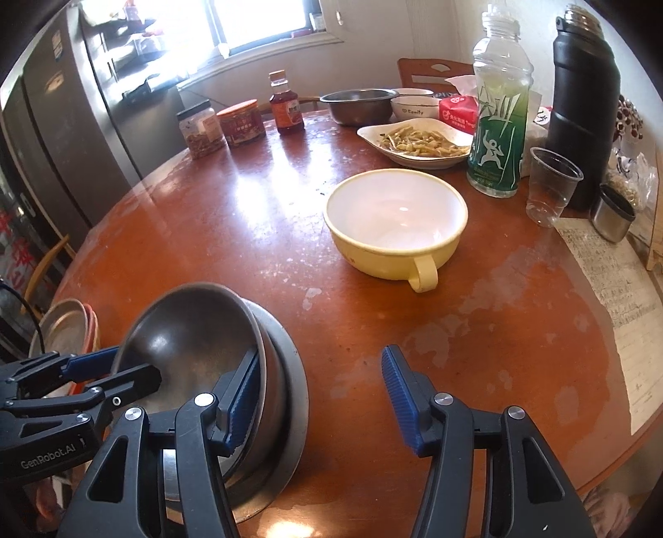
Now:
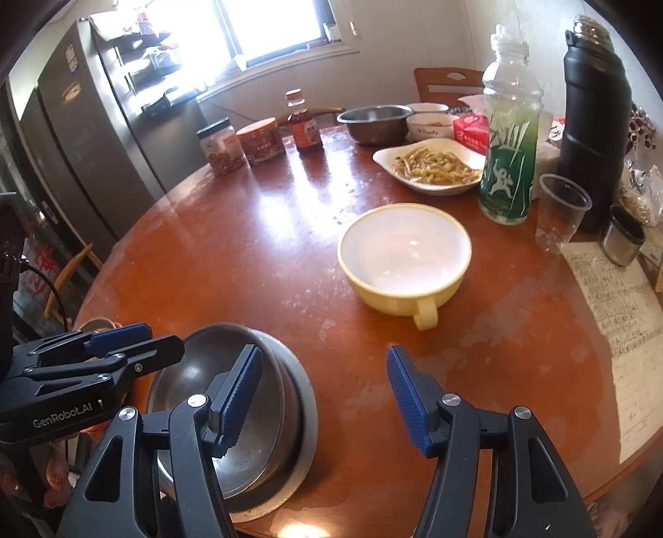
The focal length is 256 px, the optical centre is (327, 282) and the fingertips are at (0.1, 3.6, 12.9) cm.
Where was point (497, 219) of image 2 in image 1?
[487, 192]
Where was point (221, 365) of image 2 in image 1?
[197, 334]
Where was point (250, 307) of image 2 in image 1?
[227, 279]
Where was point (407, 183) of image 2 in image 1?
[393, 154]
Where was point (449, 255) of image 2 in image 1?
[442, 217]
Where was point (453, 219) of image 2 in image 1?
[444, 182]
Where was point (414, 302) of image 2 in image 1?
[411, 260]
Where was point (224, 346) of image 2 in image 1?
[200, 311]
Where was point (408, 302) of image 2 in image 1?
[404, 261]
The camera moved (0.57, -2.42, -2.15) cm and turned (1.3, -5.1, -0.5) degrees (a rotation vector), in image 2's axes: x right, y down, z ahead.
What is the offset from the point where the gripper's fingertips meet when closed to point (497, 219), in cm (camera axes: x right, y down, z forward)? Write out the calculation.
Match in image 1: (487, 192)
Lens distortion: too large to triangulate
Depth ~ 25.0 cm
Right of the camera ~ 20.3 cm
Down from the camera ~ -7.6 cm
Offset = (right, down, depth) - fingertips = (20.3, -7.6, 25.0) - (0.1, 3.6, 12.9) = (20.2, -11.2, 12.1) cm
Is that point where the fingertips would close? no
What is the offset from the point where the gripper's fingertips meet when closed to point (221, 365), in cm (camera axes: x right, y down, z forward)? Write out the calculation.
Match in image 1: (197, 334)
Lens distortion: too large to triangulate
Depth ~ 16.7 cm
Right of the camera ~ -7.7 cm
Down from the camera ~ 6.0 cm
Offset = (right, down, depth) - fingertips = (-7.7, 6.0, 16.7) - (0.1, 3.6, 12.9) = (-7.8, 2.4, 3.8) cm
Is that point where the fingertips would close? no
